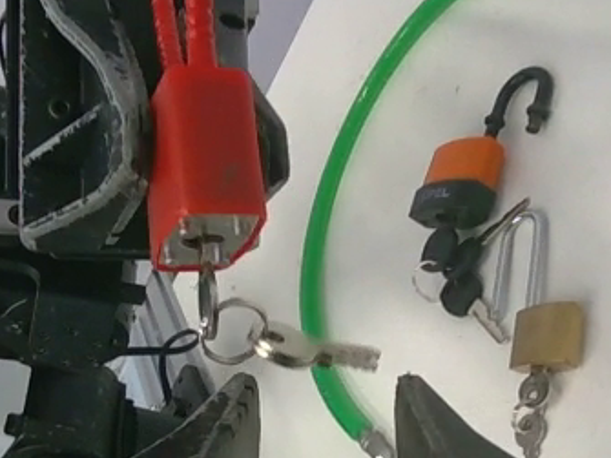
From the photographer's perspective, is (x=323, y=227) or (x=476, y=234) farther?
(x=323, y=227)

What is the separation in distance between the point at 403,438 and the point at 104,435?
0.374 meters

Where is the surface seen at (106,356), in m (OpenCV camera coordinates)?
(-0.095, 0.062, 0.340)

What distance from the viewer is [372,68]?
1.620 feet

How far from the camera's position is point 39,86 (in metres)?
0.208

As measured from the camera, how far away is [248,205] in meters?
0.131

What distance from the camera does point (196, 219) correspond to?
0.426 ft

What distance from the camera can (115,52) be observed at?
0.170m

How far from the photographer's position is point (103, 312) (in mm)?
326

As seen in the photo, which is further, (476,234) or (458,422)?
(476,234)

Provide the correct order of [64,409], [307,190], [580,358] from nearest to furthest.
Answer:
[580,358] < [64,409] < [307,190]

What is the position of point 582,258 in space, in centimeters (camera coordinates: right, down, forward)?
(11.6, 1.2, 29.3)

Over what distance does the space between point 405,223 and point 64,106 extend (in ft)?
0.793

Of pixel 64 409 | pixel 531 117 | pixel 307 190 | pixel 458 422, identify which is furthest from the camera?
pixel 307 190

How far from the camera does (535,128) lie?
0.339 m

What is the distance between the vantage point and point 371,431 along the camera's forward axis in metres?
0.358

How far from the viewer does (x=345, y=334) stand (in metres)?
0.422

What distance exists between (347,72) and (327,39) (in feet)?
0.225

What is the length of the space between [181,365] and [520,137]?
0.382 meters

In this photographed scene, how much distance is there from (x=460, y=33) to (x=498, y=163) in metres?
0.123

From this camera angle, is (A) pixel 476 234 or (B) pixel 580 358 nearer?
(B) pixel 580 358

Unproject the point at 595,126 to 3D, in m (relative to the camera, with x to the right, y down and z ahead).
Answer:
(0.129, -0.045, 0.316)

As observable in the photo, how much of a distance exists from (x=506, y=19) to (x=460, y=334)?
184 millimetres
